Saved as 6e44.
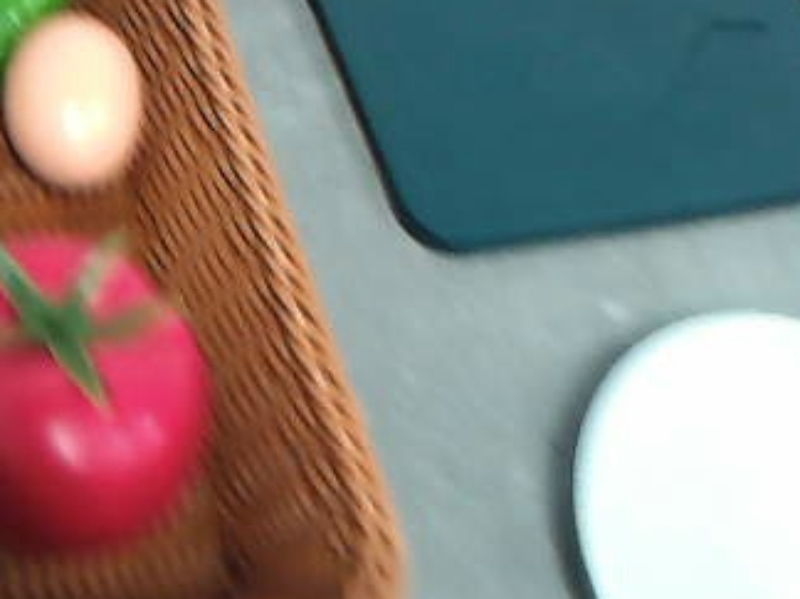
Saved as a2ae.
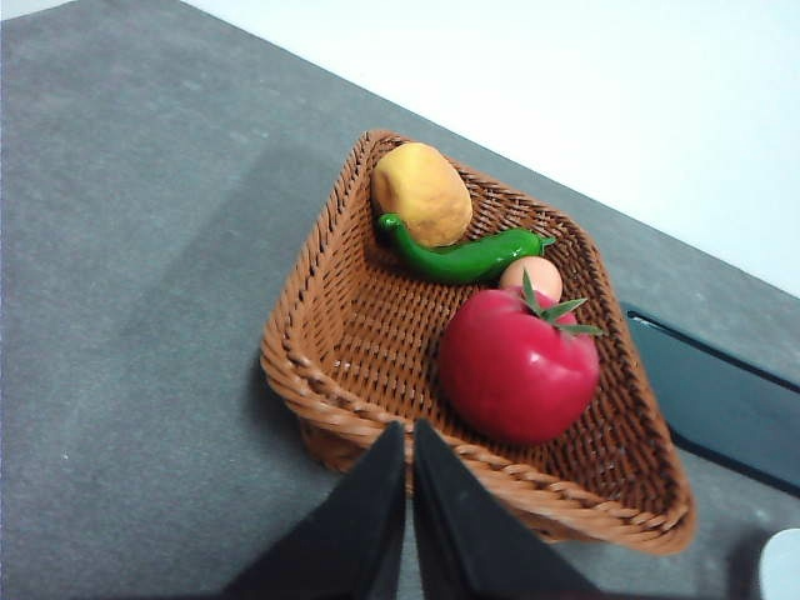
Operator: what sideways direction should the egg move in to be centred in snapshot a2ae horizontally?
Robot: Left.
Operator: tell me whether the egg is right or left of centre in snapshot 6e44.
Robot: Left.
